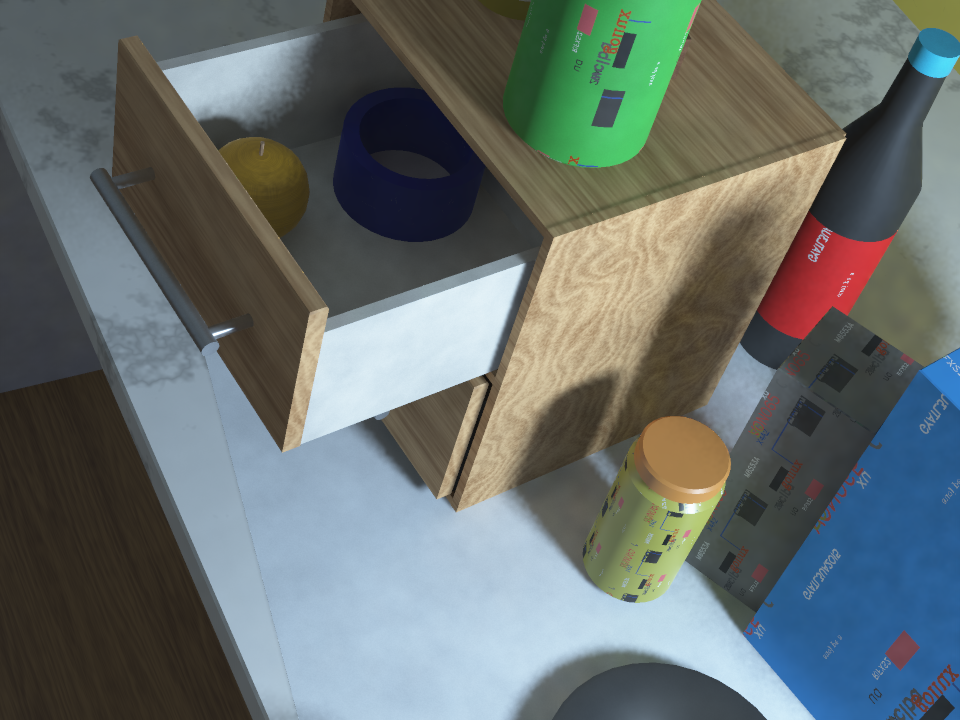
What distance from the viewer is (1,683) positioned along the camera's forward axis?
5.513 ft

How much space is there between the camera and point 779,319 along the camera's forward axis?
1208 mm

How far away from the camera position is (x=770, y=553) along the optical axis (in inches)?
41.34

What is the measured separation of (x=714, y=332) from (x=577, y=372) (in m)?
0.129

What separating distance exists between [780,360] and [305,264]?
1.361ft

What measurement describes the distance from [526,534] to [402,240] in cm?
22.1

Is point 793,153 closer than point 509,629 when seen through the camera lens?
Yes

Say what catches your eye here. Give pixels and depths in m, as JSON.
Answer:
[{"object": "jar", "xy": [656, 508], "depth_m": 0.990}, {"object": "bottle", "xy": [854, 207], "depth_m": 1.110}]

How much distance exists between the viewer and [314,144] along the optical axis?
1084 mm

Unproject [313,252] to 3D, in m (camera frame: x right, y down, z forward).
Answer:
(-0.107, -0.069, 1.021)

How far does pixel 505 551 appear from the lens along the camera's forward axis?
3.549 feet

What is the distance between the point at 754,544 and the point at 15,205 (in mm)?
966

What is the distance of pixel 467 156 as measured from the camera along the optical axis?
1062 mm

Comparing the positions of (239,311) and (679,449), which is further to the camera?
(679,449)

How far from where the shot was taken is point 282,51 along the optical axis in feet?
3.279

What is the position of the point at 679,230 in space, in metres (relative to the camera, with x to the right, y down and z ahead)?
(0.121, -0.079, 0.964)

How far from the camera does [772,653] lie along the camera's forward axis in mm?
1060

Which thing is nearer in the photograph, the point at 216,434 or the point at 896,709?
the point at 896,709
